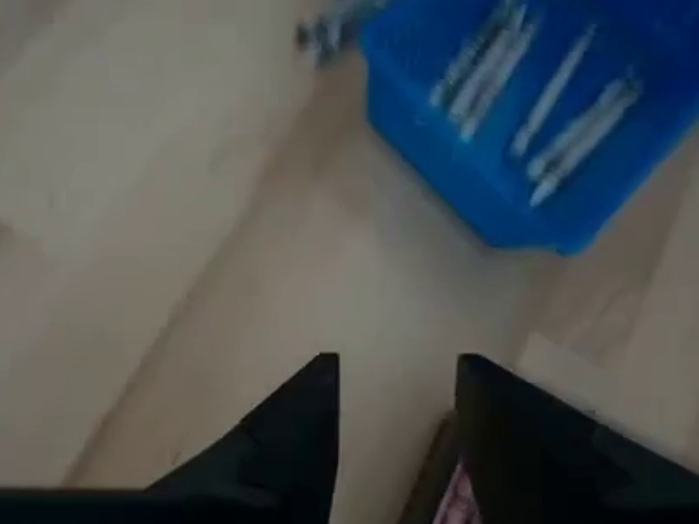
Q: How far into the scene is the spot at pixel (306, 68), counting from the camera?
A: ~26.0 centimeters.
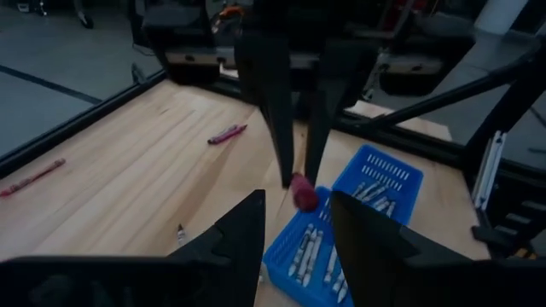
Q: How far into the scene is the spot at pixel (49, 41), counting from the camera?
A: ~265.5 centimeters.
